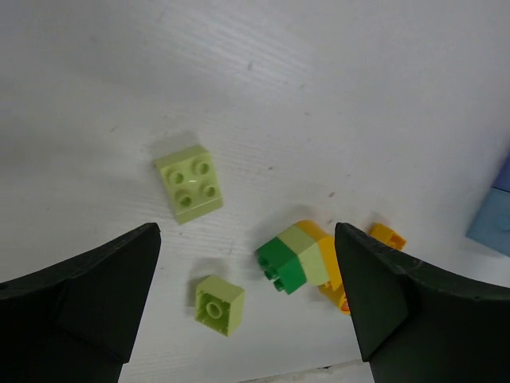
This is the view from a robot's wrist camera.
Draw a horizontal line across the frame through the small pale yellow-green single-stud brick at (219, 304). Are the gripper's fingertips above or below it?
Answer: above
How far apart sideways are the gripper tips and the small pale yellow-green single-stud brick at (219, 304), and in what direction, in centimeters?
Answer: 2.2 cm left
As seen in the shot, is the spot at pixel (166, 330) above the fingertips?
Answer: no
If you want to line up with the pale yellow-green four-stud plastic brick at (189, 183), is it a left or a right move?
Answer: left
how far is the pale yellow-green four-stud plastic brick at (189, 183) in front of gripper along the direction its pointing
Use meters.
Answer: 0.043 m
